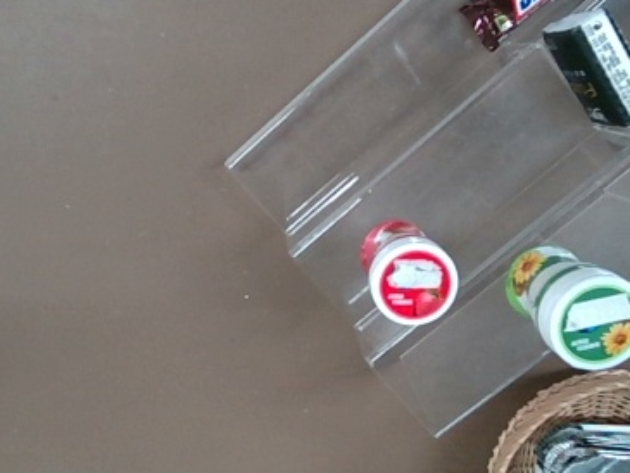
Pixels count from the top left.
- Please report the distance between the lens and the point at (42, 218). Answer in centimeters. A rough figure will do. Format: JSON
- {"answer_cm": 57}
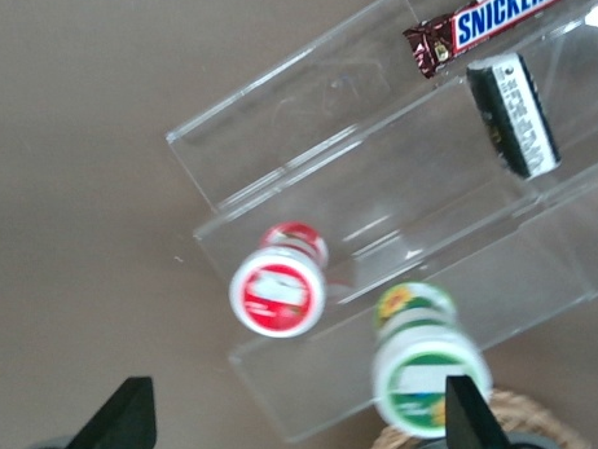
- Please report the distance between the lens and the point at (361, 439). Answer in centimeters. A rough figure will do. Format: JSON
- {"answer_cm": 53}
